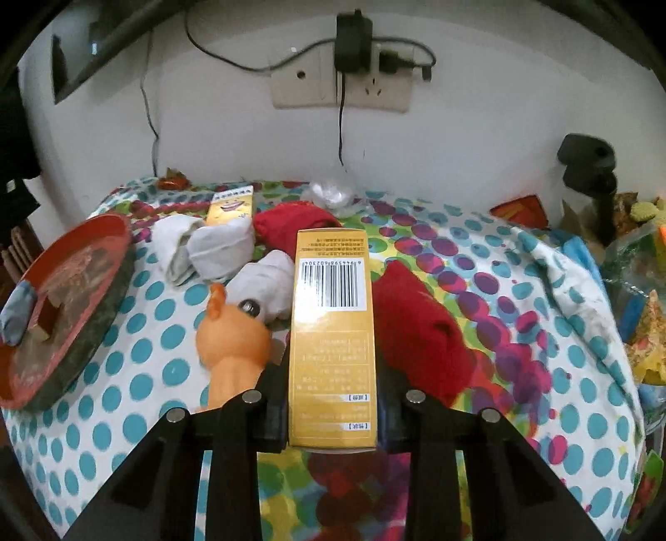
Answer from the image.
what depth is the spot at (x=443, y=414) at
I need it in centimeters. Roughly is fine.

7 centimeters

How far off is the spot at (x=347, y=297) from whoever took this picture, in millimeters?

94 millimeters

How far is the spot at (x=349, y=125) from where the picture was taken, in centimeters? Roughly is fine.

28 centimeters

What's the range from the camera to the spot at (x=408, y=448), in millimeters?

65 millimeters

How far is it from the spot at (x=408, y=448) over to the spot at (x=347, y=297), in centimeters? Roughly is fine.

6 centimeters

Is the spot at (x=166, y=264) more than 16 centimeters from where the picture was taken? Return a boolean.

true

